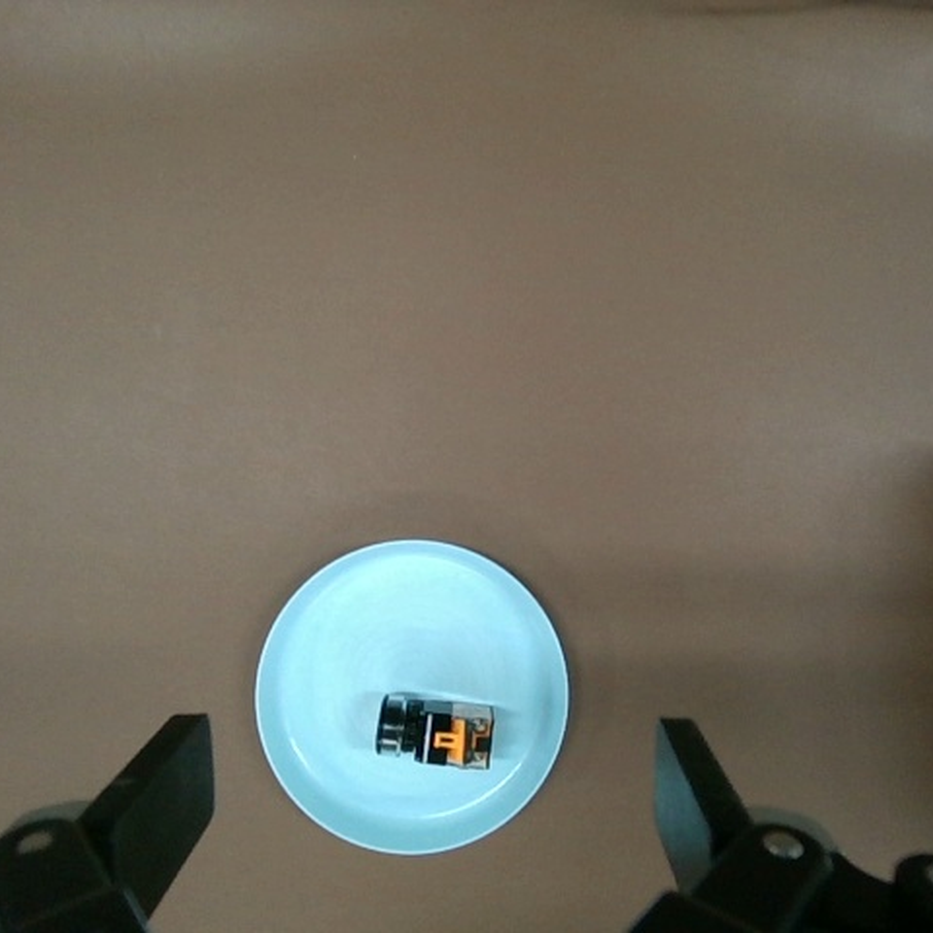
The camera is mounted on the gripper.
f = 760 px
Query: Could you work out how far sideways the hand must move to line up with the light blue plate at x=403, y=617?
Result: left by 3.8 centimetres
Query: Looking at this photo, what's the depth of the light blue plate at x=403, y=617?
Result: approximately 46.3 centimetres
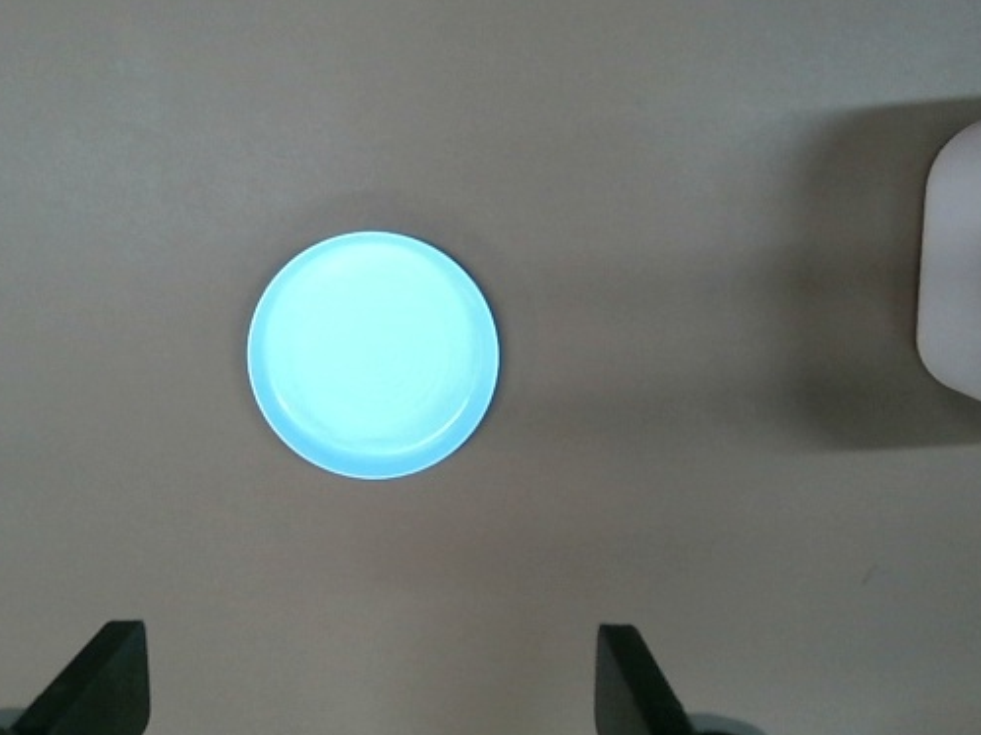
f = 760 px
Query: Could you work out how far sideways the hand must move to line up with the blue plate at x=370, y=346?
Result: left by 2.7 centimetres
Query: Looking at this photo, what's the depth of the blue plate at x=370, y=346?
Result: approximately 57.8 centimetres
